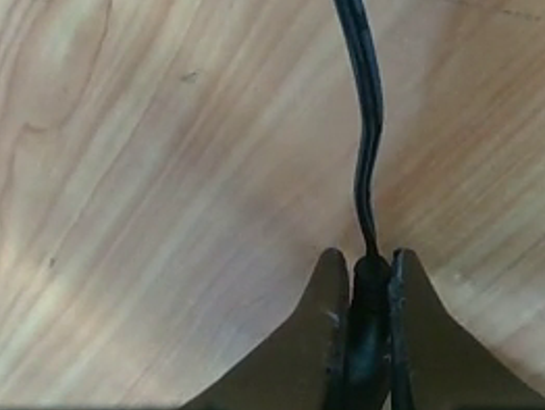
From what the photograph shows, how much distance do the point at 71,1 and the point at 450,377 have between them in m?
0.103

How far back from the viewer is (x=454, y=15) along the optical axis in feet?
0.405

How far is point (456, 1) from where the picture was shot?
4.81 inches

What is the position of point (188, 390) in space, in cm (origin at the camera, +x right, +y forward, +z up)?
(-1.9, 19.4, -4.3)

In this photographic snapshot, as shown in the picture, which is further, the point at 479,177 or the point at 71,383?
the point at 71,383

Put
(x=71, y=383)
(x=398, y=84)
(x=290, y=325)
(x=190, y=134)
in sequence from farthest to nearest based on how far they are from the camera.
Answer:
(x=71, y=383)
(x=190, y=134)
(x=398, y=84)
(x=290, y=325)

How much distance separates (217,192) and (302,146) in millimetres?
23

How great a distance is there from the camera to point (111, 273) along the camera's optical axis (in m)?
0.186

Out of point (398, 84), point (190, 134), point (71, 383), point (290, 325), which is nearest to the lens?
point (290, 325)

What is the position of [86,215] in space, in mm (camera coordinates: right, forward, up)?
(-39, 180, -2)

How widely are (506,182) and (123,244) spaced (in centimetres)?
8.6

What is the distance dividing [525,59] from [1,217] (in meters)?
0.125

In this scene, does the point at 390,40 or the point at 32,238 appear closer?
the point at 390,40

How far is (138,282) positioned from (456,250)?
0.243 ft

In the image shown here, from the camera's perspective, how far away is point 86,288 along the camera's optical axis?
19.2 cm

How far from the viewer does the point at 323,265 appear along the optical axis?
0.463 feet

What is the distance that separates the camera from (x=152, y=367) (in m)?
0.195

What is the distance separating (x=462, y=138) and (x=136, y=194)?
7.1 cm

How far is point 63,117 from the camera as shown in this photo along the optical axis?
16.9cm

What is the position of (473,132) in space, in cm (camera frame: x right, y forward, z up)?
(3.4, 13.2, 1.2)

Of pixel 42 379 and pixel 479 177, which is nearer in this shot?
pixel 479 177

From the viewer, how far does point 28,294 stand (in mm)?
201

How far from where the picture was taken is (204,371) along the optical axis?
0.189 metres
